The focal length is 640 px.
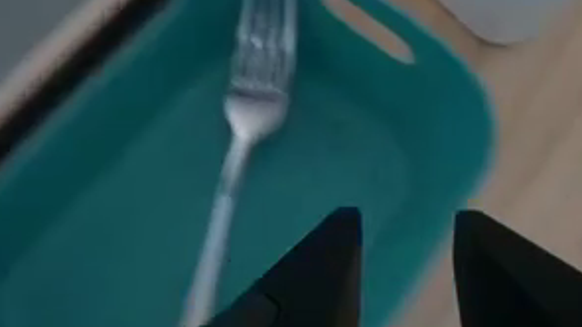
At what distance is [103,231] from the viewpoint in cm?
28.7

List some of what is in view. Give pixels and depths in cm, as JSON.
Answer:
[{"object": "teal bin", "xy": [121, 247], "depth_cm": 28.6}]

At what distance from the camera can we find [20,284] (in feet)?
0.907

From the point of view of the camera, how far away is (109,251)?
0.285 meters

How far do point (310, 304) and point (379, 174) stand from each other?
23.1 cm

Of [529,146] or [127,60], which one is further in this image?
[529,146]

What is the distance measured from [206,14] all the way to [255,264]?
111 mm

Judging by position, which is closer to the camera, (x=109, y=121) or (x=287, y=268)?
(x=287, y=268)

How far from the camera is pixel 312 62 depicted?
0.983ft

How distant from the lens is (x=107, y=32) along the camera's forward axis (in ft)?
0.991

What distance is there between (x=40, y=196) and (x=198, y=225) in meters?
0.065

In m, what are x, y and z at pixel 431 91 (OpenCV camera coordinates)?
(0.057, -0.029, 0.255)

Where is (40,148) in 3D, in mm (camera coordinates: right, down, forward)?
(-93, -6, 251)

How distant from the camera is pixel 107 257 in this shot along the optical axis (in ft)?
0.933

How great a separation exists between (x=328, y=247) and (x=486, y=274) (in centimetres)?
2.2

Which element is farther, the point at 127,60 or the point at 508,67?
the point at 508,67

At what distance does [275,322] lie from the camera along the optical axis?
6.8 cm

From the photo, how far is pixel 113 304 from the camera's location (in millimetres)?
279
